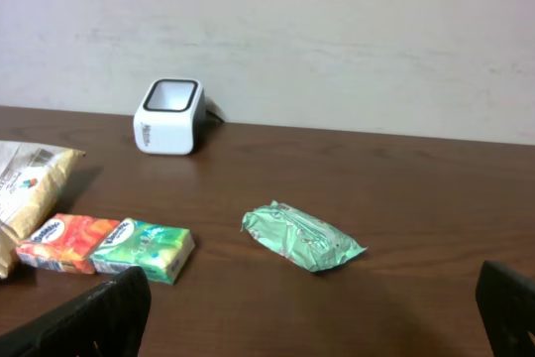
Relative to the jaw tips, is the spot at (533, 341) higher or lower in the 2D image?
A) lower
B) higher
A
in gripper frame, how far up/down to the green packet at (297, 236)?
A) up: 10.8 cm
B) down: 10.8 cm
B
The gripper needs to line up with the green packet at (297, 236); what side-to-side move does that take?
left: 1.0 cm
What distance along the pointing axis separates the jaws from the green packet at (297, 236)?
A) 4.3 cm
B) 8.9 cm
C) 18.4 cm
C
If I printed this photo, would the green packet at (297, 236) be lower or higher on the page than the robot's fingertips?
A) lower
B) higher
B
